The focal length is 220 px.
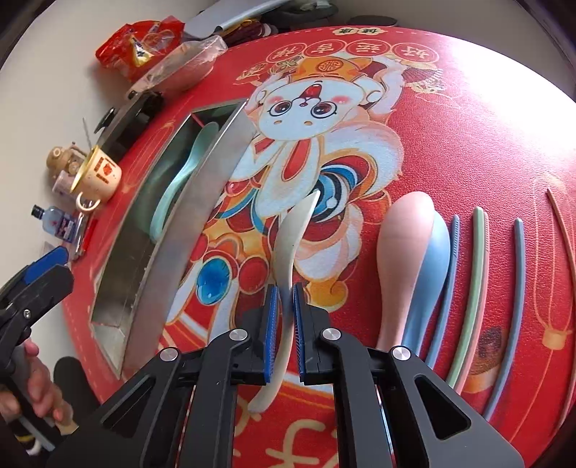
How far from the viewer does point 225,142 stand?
179 millimetres

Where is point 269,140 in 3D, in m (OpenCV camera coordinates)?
(-0.015, -0.096, 0.203)

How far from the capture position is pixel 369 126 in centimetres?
16.6

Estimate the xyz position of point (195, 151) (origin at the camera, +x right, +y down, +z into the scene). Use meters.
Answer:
(-0.099, -0.099, 0.223)

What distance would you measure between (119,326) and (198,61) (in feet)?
1.52

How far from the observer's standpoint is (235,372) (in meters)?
0.06

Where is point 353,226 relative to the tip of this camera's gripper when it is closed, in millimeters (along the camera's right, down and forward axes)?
(45, -45, 13)

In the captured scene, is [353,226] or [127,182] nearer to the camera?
[353,226]

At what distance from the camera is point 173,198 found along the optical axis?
20.7 centimetres

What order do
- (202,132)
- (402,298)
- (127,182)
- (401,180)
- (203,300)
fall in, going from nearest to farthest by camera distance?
1. (402,298)
2. (401,180)
3. (203,300)
4. (202,132)
5. (127,182)

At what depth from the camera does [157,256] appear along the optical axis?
0.15m

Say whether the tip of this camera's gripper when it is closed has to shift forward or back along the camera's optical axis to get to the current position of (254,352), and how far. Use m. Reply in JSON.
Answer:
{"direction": "back", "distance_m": 0.057}

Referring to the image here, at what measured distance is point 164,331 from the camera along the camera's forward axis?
0.17 meters

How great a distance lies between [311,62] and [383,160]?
21.8 cm

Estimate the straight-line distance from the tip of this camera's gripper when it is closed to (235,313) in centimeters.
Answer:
4.6

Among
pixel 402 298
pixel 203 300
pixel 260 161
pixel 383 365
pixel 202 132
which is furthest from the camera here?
pixel 202 132

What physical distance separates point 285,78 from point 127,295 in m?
0.34

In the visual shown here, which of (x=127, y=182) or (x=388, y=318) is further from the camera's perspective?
(x=127, y=182)

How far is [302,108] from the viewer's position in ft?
0.68

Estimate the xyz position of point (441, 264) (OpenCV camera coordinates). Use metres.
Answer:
(0.085, 0.014, 0.097)

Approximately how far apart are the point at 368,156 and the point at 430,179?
5.1 centimetres

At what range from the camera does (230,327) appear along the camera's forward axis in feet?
0.49

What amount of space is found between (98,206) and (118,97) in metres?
0.47

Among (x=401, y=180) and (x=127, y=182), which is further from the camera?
(x=127, y=182)

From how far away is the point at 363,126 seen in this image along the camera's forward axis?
0.17 m

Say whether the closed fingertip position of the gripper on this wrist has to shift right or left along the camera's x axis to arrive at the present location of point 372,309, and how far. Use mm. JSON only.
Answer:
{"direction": "right", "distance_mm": 51}

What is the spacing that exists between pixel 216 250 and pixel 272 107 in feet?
0.57
